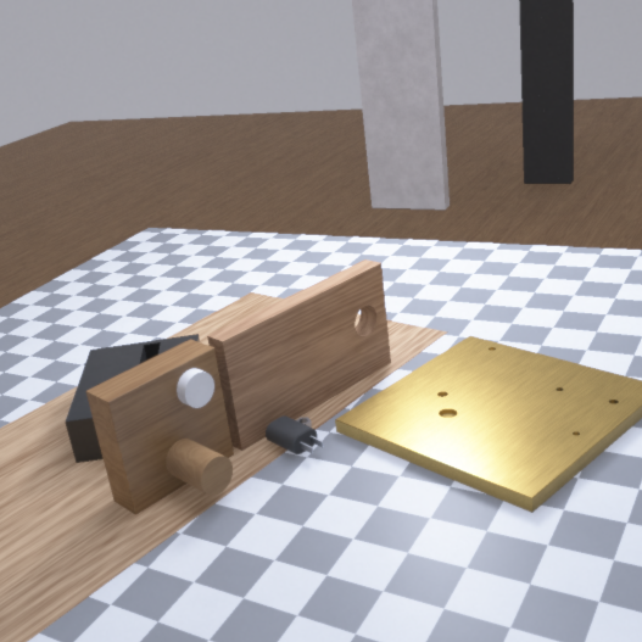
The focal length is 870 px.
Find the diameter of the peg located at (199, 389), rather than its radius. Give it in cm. 3 cm
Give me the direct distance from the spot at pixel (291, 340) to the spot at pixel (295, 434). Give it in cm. 9 cm
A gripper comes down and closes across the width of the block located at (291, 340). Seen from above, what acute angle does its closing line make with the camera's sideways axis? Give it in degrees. 48 degrees
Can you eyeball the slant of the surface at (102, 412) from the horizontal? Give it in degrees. 90 degrees
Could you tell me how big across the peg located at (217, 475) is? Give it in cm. 3 cm
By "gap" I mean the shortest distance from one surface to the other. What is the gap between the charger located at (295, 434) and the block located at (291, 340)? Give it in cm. 1 cm
